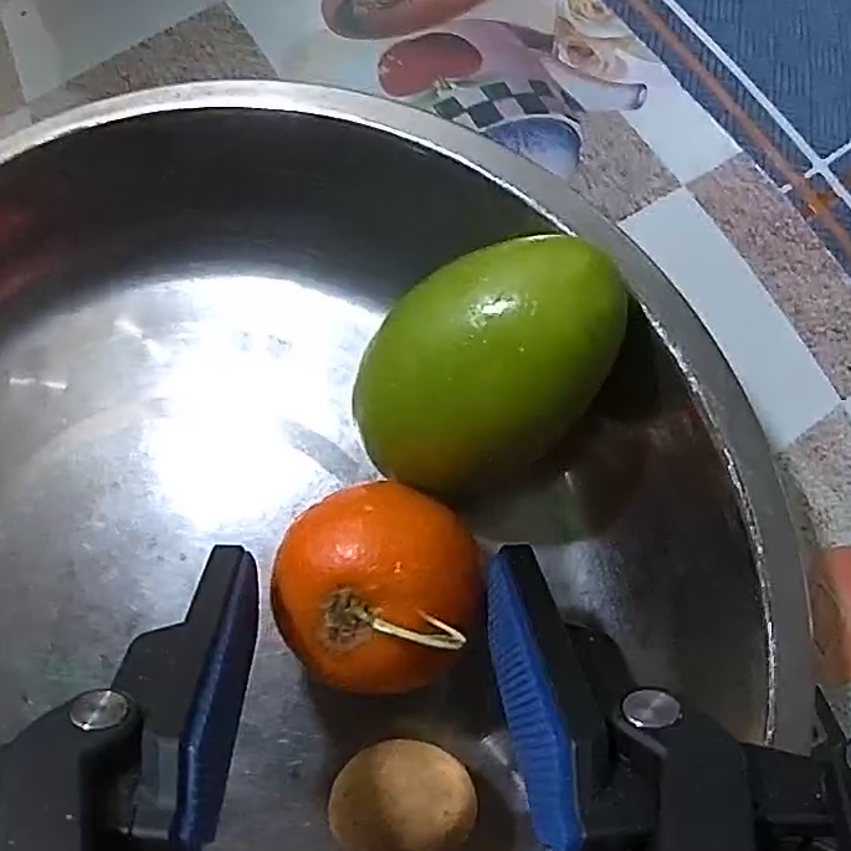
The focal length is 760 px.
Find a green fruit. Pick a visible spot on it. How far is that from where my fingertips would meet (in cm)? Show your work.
Where the fingertips would meet: pixel (371, 581), depth ≈ 12.9 cm
Green fruit: pixel (496, 350), depth ≈ 11.7 cm
Ahead = object depth - fingertip depth = 11.7 - 12.9 = -1.2 cm
Right of the fingertips ≈ 1.9 cm
Down from the fingertips ≈ -4.0 cm
Total distance = √(ahead² + right² + down²) = √((-1.2)² + 1.9² + (-4.0)²) = 4.6 cm
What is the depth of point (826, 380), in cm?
14.5
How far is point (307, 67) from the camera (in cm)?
19.1
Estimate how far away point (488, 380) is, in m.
0.118
